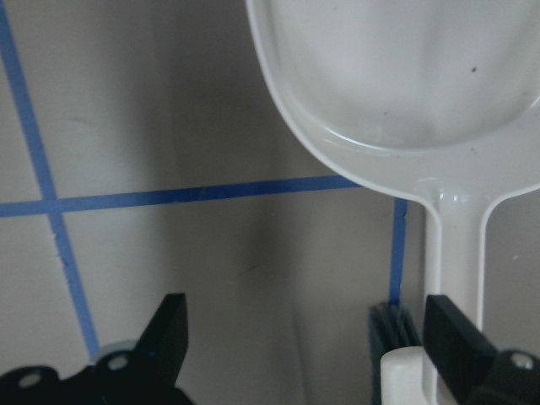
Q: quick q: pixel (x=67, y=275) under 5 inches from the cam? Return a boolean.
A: False
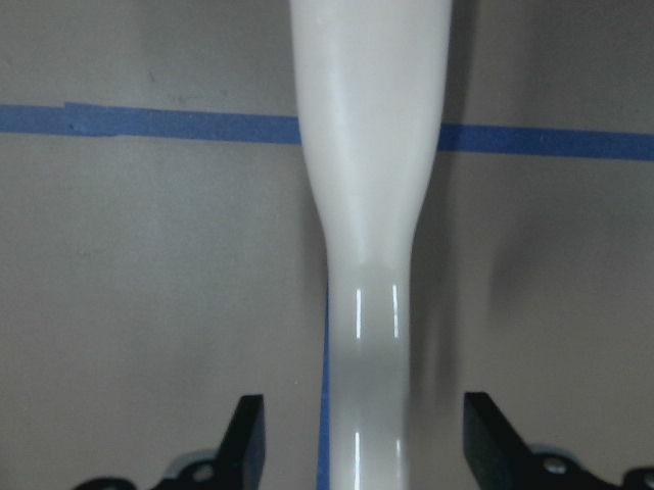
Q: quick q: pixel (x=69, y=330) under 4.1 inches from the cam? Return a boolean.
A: False
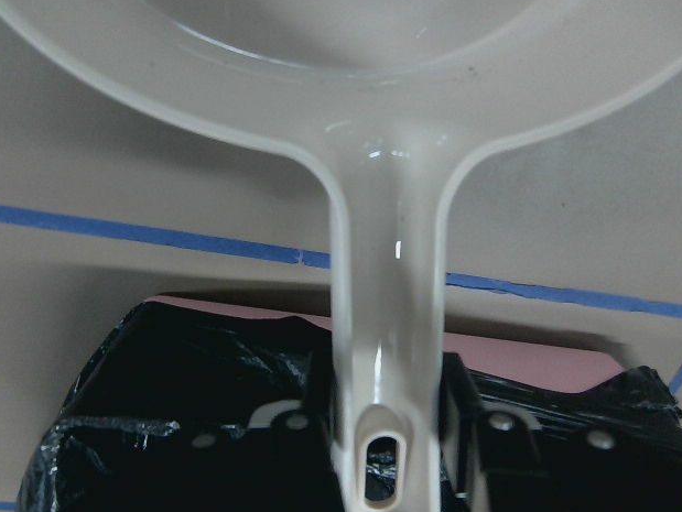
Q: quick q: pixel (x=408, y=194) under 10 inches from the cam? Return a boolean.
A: True
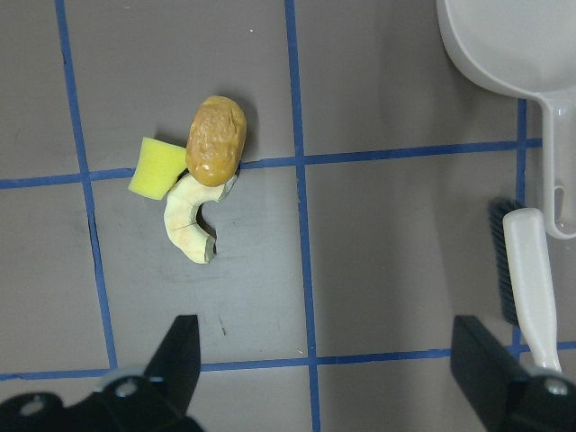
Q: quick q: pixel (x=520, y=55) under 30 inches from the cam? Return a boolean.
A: True
